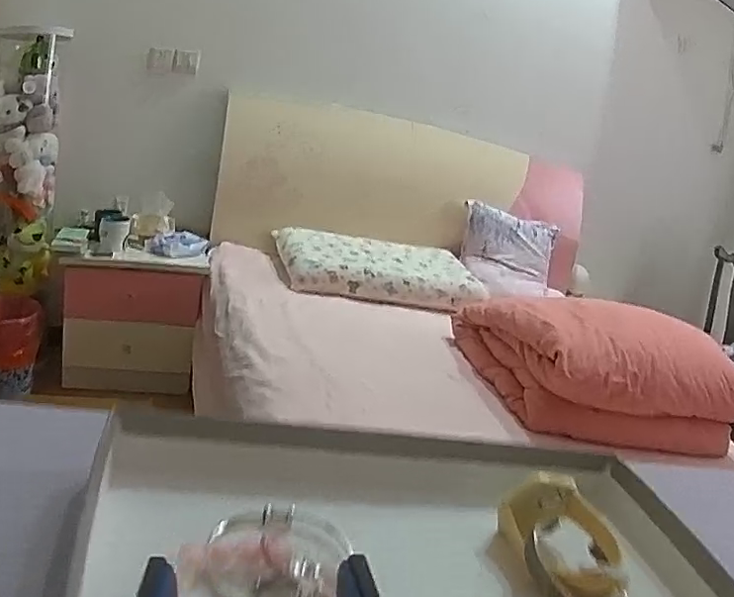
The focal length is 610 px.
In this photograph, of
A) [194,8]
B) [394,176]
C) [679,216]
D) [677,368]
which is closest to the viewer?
[677,368]

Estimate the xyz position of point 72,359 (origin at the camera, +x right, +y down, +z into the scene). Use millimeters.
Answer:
(-939, 173, 1786)

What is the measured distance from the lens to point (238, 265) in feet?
6.24

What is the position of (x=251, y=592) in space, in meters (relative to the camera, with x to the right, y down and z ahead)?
(-0.045, 0.119, 0.223)

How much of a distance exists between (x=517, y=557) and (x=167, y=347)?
1722 mm

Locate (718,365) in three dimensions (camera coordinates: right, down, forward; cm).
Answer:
(89.2, 11.7, 134.3)

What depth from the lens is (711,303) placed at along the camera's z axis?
2.43 meters

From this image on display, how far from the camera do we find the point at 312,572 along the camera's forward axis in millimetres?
240

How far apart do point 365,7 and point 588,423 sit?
164.5 cm

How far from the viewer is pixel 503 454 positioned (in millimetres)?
361

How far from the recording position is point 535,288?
2.25 meters

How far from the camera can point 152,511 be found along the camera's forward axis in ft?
0.87

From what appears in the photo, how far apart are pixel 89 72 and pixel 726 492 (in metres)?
2.12

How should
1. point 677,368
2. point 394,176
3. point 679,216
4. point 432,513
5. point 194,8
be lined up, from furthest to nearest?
point 679,216, point 394,176, point 194,8, point 677,368, point 432,513

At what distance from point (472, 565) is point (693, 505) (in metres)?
0.26

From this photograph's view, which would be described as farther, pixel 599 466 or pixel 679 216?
pixel 679 216

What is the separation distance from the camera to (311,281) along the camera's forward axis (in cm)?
178.4

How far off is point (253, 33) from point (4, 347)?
4.435ft

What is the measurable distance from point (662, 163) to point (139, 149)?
7.527ft

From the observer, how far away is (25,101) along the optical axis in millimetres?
1643

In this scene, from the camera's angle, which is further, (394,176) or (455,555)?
(394,176)

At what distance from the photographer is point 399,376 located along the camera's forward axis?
1359 mm

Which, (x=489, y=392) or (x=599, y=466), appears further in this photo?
(x=489, y=392)
